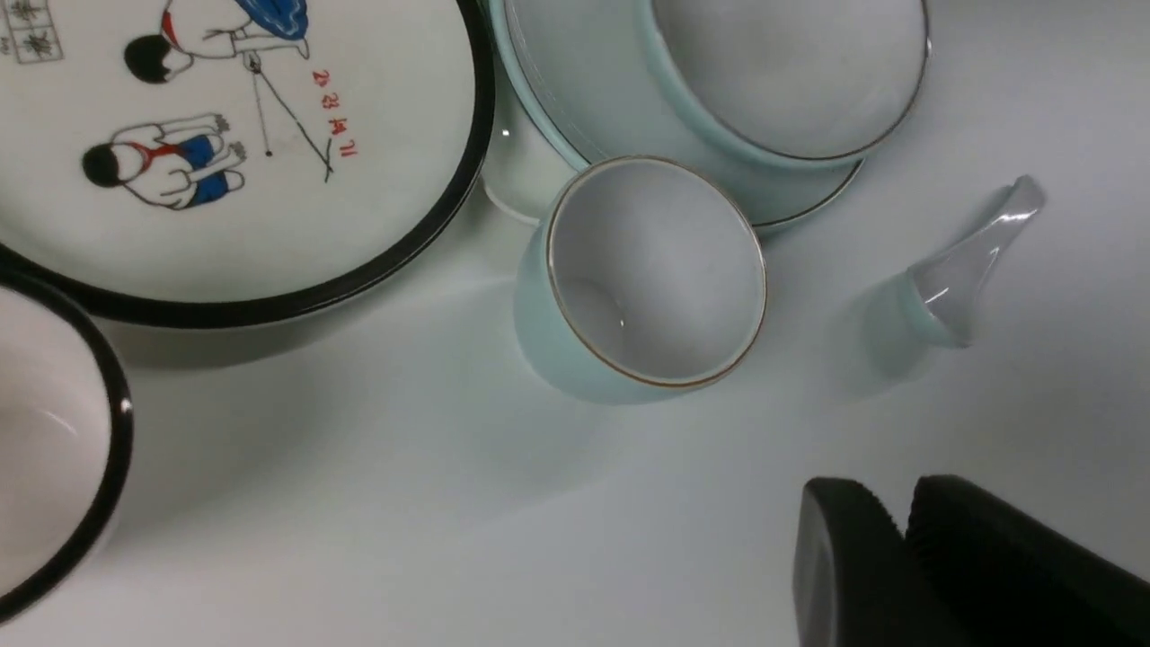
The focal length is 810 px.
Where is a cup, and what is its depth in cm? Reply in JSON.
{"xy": [641, 288], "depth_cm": 30.5}
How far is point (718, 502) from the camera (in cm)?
31.0
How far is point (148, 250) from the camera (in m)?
0.257
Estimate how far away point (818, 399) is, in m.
0.341
